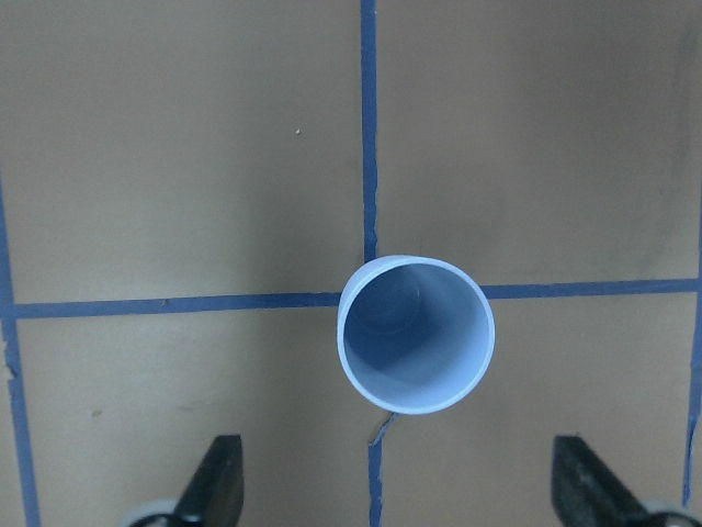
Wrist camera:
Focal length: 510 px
Looking through the camera, point column 292, row 291 is about 357mm away.
Looking through the camera, point column 83, row 427 is about 359mm away.
Looking through the camera, point column 17, row 249 is about 338mm away.
Looking through the camera, point column 509, row 404 is about 381mm away.
